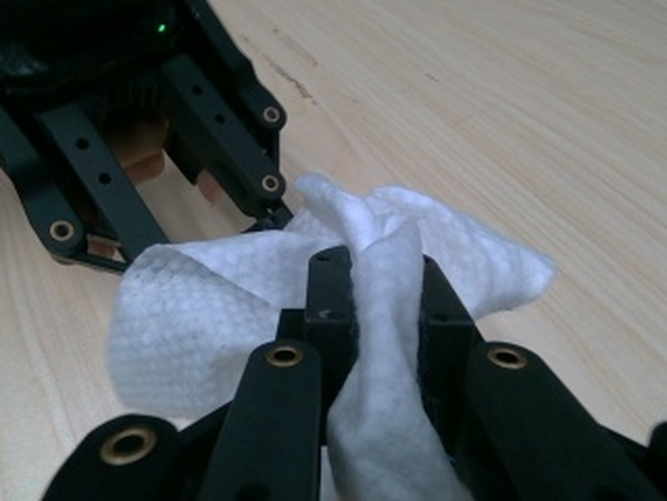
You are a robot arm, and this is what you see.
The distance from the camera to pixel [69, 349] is 0.18 meters.
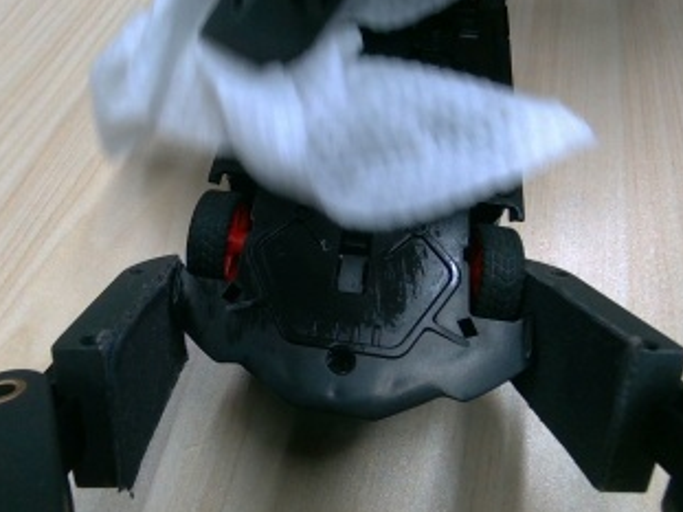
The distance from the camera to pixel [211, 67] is 0.10 meters.
